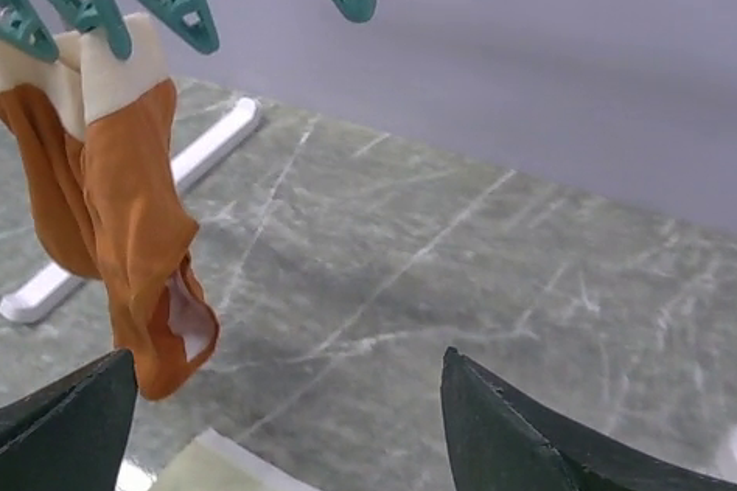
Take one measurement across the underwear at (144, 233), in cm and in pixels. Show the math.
Physical span ≈ 21.3 cm
Endpoints: (59, 56), (206, 360)
Apparent span = sqrt((206 - 59)^2 + (360 - 56)^2) = 338 px
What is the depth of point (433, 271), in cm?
58.7
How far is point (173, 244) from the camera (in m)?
0.335
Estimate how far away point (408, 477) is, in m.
0.468
